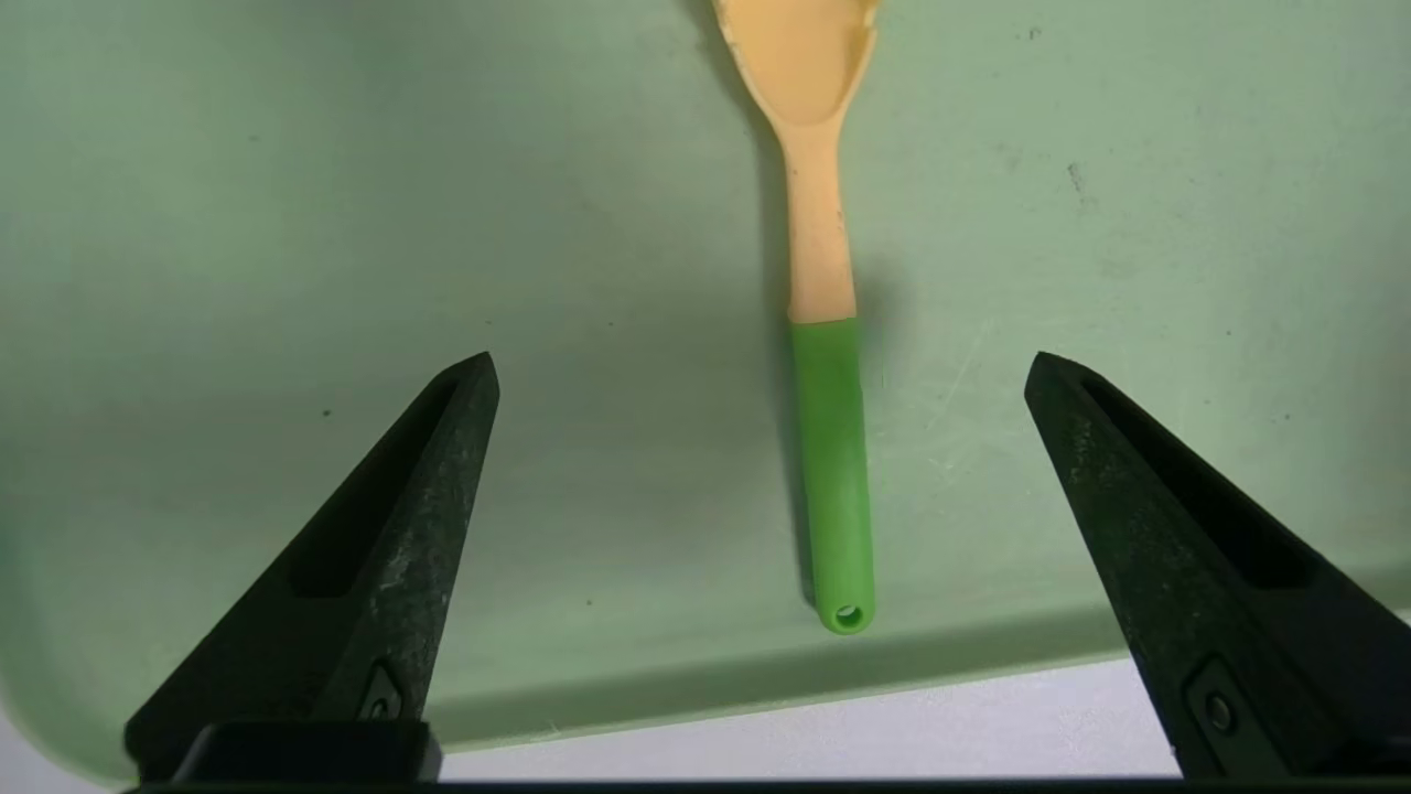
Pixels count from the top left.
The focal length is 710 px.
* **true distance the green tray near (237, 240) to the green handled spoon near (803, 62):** 0.135 m
